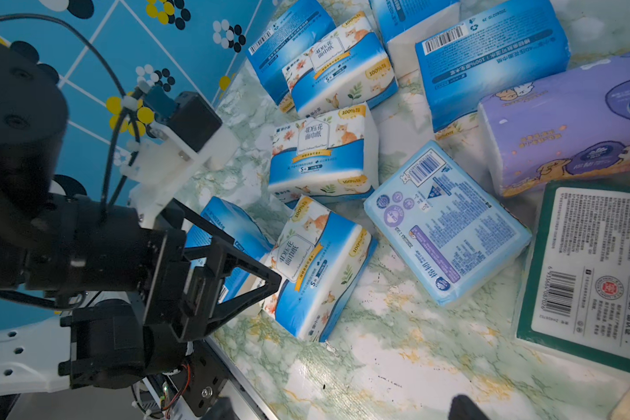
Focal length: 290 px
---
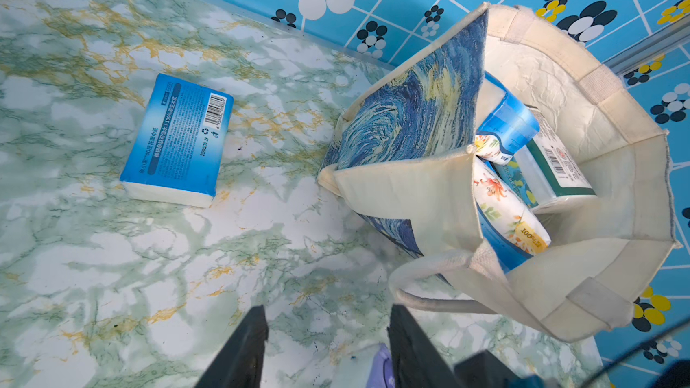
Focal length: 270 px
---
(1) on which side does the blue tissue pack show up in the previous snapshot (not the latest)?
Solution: Right.
